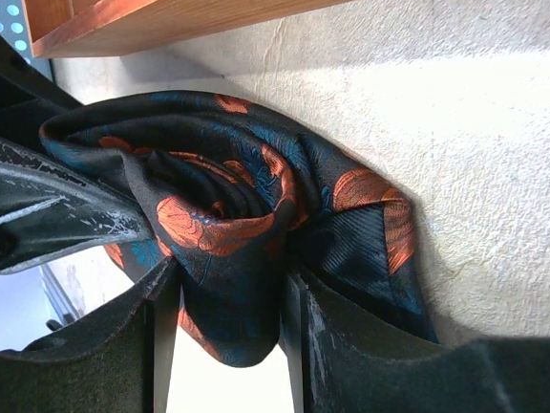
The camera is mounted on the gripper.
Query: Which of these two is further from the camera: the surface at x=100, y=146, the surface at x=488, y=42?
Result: The surface at x=100, y=146.
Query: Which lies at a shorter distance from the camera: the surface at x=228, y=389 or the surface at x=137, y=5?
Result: The surface at x=137, y=5.
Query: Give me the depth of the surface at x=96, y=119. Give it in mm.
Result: 156 millimetres.
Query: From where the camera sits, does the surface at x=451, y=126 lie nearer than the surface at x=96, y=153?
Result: Yes.
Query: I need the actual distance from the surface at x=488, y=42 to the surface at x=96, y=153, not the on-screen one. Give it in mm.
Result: 117 millimetres.
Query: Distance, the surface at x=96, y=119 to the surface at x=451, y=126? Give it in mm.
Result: 124 millimetres.
